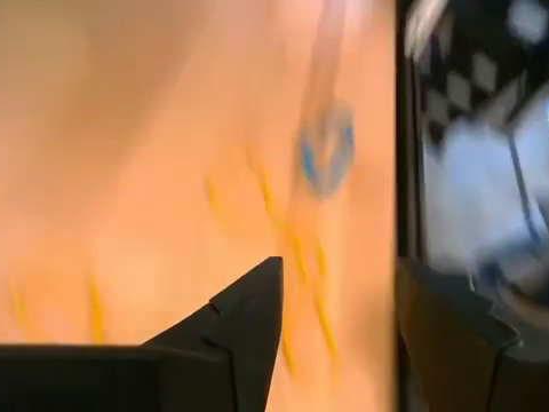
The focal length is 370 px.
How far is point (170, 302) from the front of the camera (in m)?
0.186

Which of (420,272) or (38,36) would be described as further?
(38,36)

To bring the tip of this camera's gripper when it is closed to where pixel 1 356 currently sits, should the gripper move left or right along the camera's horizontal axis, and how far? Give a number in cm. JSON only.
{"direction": "left", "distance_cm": 4.5}

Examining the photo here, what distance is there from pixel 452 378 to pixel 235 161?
7.45 inches

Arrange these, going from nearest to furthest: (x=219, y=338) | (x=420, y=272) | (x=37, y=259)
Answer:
1. (x=219, y=338)
2. (x=420, y=272)
3. (x=37, y=259)

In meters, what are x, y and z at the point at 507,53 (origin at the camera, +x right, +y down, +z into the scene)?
(0.328, -0.216, 0.496)

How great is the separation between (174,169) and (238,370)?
0.171 m

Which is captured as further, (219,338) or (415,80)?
(415,80)

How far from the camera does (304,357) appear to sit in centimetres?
20.4

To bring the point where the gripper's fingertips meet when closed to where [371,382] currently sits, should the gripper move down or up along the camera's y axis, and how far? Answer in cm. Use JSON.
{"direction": "down", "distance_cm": 8.5}

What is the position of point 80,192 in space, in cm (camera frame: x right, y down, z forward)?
(-9.5, -0.6, 19.0)

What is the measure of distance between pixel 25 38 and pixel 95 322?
0.159 meters

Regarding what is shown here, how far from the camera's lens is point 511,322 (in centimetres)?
6.3

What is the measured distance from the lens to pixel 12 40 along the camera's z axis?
20.8cm

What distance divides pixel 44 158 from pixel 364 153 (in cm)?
21.6

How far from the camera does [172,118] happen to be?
0.759 feet

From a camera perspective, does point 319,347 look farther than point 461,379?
Yes

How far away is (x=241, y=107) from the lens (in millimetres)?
260

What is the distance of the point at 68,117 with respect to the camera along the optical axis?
0.667 ft

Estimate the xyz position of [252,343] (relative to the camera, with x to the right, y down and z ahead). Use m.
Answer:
(-0.004, 0.025, 0.068)

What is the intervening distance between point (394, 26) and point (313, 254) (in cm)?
31.6

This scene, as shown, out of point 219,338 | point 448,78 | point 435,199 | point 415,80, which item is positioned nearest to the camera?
point 219,338

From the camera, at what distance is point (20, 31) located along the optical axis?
0.695 feet

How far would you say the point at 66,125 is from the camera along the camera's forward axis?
20.1 centimetres

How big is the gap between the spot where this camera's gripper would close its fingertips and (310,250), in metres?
0.127

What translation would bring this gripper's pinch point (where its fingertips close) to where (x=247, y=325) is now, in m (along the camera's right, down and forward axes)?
(-0.024, 0.001, -0.042)

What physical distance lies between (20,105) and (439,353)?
0.217m
